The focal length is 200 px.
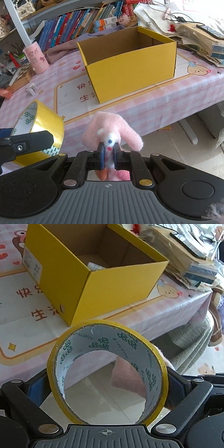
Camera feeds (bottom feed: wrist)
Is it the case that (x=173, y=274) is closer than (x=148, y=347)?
No

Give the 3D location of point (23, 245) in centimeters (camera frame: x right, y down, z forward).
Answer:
(-23.9, -24.1, 45.9)

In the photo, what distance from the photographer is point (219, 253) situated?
91.09 inches

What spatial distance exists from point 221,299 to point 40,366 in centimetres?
153.2

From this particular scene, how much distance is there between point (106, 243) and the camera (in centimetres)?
51.5

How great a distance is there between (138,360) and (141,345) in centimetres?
1.4

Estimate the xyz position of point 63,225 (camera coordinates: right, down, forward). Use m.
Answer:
(-0.112, -0.252, 0.398)

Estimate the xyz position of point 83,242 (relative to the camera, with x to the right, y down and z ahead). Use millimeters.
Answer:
(-76, -245, 482)

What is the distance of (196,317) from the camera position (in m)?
0.87

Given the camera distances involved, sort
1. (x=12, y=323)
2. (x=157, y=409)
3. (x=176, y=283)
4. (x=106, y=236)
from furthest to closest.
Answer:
1. (x=176, y=283)
2. (x=106, y=236)
3. (x=12, y=323)
4. (x=157, y=409)

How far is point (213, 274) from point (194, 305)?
5.68 inches

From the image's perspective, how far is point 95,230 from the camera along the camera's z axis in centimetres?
47.5

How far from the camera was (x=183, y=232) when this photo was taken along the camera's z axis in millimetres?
1507

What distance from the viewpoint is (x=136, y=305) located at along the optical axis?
45.9cm

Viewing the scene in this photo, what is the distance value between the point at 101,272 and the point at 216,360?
1.78 metres

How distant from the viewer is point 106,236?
0.50 metres

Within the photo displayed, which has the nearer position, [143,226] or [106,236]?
[106,236]

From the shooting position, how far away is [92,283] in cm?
28.3

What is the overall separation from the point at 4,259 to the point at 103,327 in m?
0.39

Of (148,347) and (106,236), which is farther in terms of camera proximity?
(106,236)

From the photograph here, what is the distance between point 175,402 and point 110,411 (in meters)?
1.05

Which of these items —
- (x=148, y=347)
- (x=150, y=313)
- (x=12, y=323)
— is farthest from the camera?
(x=150, y=313)

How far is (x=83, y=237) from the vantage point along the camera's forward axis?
470mm
